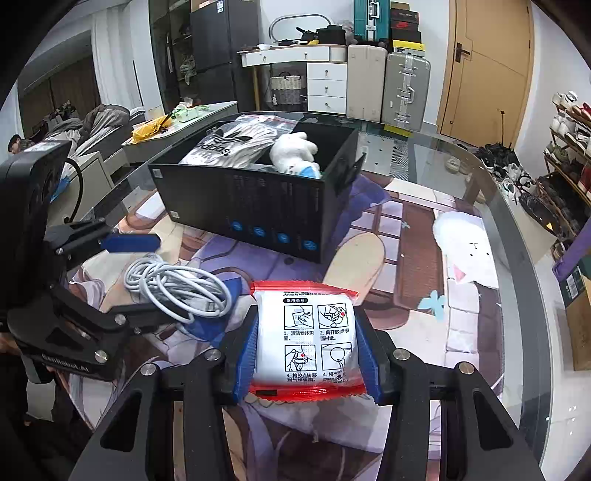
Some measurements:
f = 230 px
From where this photo was taken, how far away is the surface at (468,229)? In cm, please. Answer in a sentence. Answer: The camera sees the surface at (468,229) at a depth of 20.8 centimetres.
From where this photo was taken, how far away is the surface at (247,369)? In cm, please. Answer in a sentence. Answer: The camera sees the surface at (247,369) at a depth of 8.0 centimetres.
From where this photo was taken, how far away is the surface at (422,218)? In cm, please. Answer in a sentence. Answer: The camera sees the surface at (422,218) at a depth of 21.8 centimetres.
From where this photo was taken, how far away is the surface at (334,143)? In cm, please. Answer in a sentence. Answer: The camera sees the surface at (334,143) at a depth of 21.2 centimetres.
